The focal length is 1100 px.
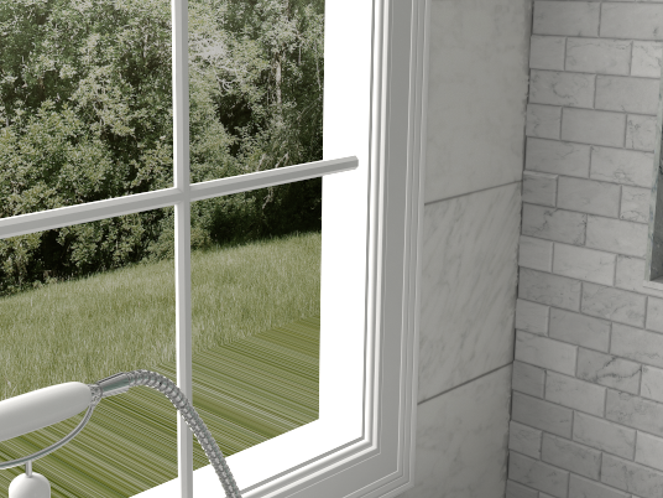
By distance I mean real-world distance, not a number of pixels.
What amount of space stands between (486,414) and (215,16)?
643 centimetres

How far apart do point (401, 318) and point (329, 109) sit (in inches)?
15.9

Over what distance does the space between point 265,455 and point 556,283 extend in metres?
0.70

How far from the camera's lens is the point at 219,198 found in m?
8.64

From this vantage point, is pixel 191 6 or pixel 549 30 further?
pixel 191 6

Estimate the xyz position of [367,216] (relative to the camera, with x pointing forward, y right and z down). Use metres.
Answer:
(1.90, 0.06, -0.06)

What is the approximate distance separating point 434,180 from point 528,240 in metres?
0.33

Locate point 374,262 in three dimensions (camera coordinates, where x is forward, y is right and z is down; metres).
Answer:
(1.93, 0.07, 0.02)

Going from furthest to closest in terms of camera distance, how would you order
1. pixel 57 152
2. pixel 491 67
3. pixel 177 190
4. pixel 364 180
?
pixel 57 152
pixel 491 67
pixel 364 180
pixel 177 190

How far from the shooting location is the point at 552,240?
2228 mm

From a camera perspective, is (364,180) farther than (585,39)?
No

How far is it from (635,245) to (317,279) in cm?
764

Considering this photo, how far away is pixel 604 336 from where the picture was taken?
7.17 feet

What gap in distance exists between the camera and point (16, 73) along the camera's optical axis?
277 inches

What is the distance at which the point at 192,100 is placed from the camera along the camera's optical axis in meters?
8.24

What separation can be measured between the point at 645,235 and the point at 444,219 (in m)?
0.37

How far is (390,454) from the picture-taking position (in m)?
2.07

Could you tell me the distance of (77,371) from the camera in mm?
7894

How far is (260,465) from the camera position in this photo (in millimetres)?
1879

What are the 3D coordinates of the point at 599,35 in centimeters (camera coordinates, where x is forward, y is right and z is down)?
(208, 50, -40)

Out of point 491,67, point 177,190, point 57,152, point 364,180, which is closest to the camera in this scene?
point 177,190

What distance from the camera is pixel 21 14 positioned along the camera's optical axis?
6991 mm

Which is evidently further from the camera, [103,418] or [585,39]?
[103,418]
